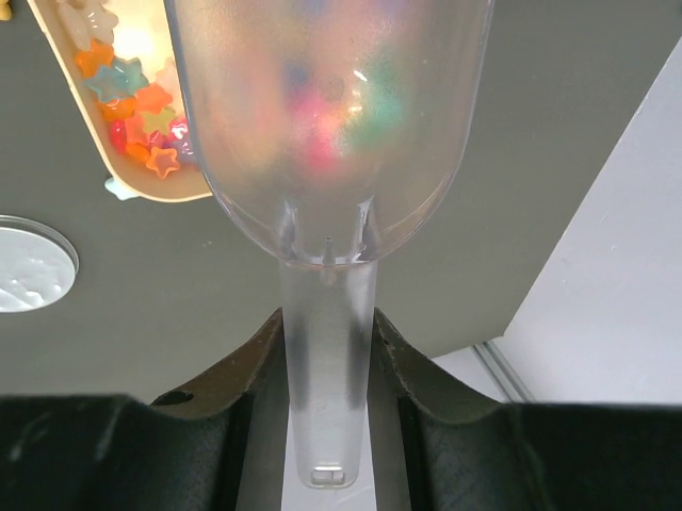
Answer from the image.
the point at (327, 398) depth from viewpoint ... 11.9 centimetres
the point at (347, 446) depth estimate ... 12.8 centimetres
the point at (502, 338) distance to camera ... 75.5 centimetres
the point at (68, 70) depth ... 20.2 centimetres
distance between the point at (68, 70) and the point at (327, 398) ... 20.3 centimetres
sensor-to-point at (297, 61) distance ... 7.8 centimetres
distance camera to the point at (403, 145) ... 9.0 centimetres
